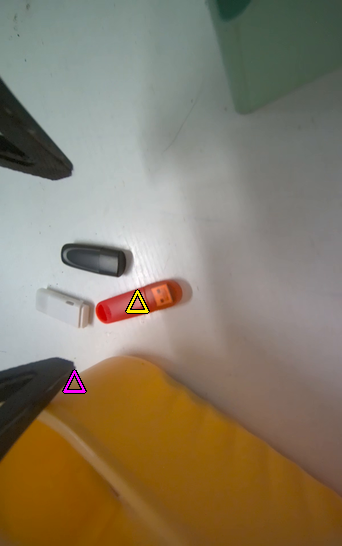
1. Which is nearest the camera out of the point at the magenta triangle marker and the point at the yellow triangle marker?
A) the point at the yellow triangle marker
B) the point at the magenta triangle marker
B
